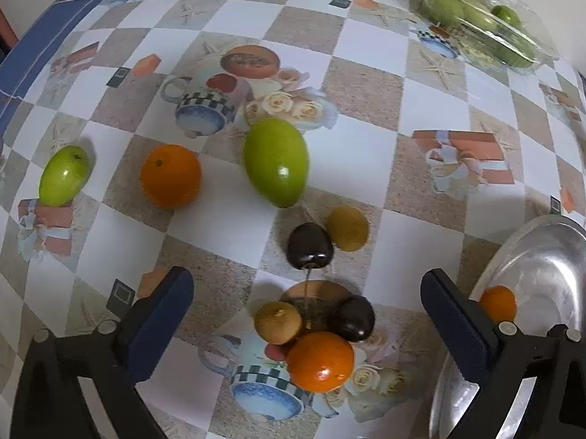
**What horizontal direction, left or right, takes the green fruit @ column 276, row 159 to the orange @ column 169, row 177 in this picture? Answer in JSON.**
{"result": "left"}

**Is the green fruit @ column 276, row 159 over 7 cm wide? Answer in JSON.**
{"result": false}

